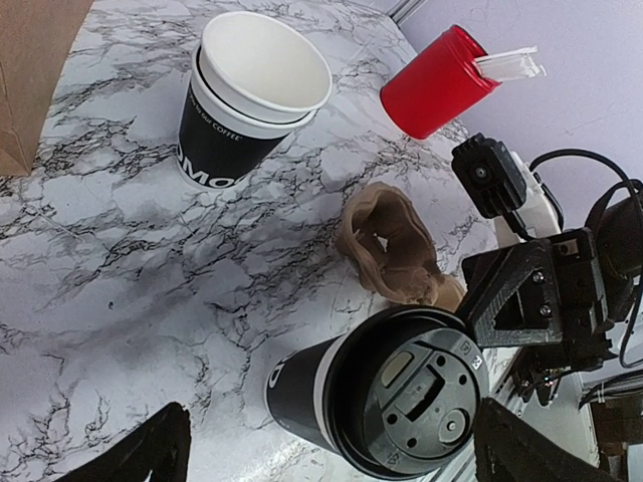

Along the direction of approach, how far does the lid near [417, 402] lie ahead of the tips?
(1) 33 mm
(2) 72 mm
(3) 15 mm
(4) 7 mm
(1) 33 mm
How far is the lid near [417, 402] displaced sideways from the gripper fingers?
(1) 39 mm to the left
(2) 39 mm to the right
(2) 39 mm to the right
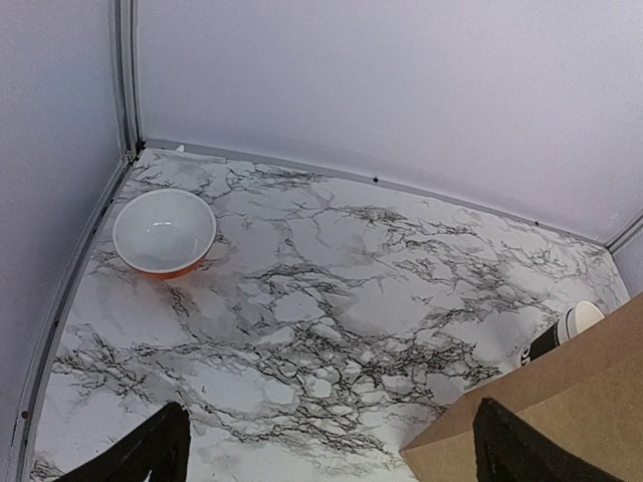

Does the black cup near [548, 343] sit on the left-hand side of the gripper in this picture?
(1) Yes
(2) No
(2) No
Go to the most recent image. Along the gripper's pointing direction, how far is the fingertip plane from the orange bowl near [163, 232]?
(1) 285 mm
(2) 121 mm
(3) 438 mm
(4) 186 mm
(1) 285 mm
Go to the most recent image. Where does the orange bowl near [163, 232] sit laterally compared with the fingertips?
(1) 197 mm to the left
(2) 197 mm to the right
(1) 197 mm to the left
